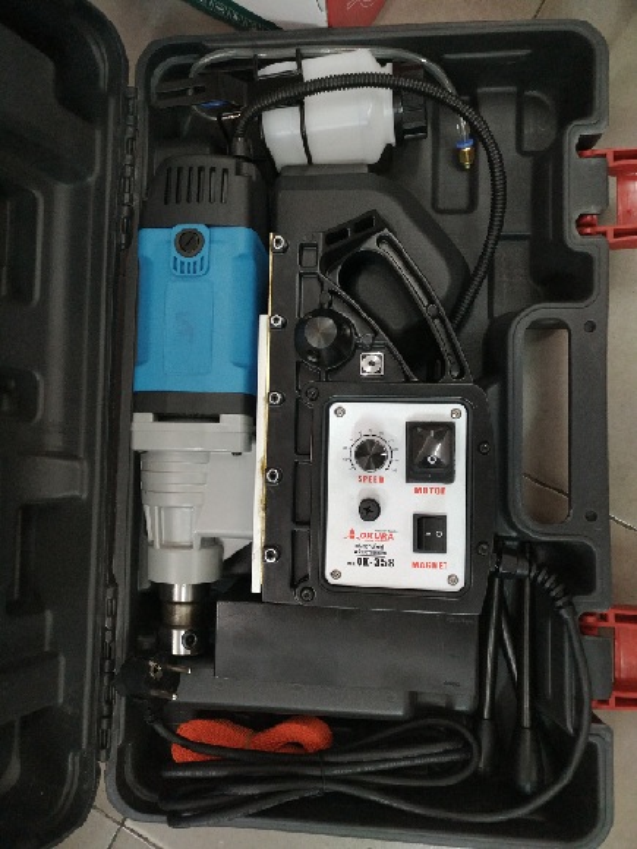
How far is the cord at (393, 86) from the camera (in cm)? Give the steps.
Edge pixels: (246, 106), (480, 291)
Physical size ~ 20.3 cm
Size in pixels = sqrt((480 - 246)**2 + (291 - 106)**2) = 298 px
Focal length ~ 560 px
Depth = focal length * physical size / size in pixels = 560 * 20.3 / 298 = 38.1 cm
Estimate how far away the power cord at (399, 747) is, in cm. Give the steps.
Edge pixels: (134, 794), (576, 615)
Physical size ~ 33.6 cm
Size in pixels = sqrt((576 - 134)**2 + (794 - 615)**2) = 477 px
Depth = focal length * physical size / size in pixels = 560 * 33.6 / 477 = 39.4 cm
